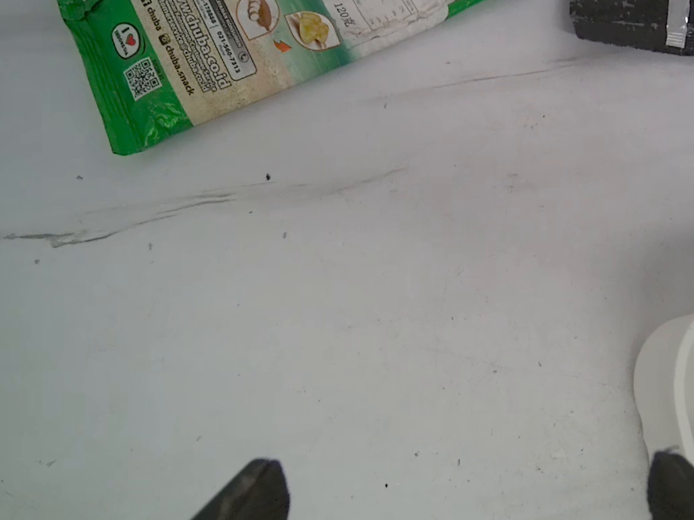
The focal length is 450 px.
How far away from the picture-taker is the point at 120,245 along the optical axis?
0.921 ft

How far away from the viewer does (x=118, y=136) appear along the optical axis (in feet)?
0.893

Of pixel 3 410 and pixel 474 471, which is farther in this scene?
pixel 3 410

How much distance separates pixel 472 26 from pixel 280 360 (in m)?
0.233

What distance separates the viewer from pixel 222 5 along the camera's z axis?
274mm

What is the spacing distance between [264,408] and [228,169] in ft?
0.419

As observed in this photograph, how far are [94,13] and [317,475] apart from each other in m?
0.270

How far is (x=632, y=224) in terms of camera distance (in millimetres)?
264

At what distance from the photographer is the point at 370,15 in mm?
283

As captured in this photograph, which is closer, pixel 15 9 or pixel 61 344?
pixel 61 344

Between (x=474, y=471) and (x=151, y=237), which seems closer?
(x=474, y=471)

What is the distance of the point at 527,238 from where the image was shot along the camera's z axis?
0.268m

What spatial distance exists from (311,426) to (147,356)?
93 mm

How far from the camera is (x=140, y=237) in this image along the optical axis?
281 millimetres

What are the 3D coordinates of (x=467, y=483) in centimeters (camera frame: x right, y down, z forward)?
(6.8, 11.4, 25.3)

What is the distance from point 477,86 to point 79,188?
0.240 meters

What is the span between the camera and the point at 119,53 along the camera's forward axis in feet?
0.915

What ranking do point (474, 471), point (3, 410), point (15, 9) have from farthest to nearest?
point (15, 9)
point (3, 410)
point (474, 471)

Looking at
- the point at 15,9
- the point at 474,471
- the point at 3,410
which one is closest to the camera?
the point at 474,471

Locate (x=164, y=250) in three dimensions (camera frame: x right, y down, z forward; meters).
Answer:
(-0.096, -0.006, 0.279)

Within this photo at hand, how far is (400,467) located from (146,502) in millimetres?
126

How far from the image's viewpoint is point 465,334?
0.263 metres

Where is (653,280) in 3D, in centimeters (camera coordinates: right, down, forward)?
(19.5, 1.3, 25.9)
